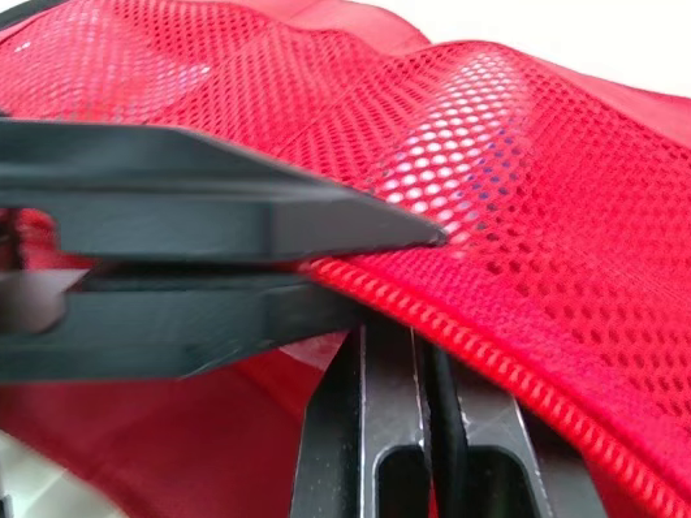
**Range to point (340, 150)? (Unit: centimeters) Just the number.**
10.2

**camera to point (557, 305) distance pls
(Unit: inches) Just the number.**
3.0

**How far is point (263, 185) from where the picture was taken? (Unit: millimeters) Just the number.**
61

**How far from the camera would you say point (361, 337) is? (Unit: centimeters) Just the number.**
7.4

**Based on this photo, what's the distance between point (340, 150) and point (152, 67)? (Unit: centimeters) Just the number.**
9.4

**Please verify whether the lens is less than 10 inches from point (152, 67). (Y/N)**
Y

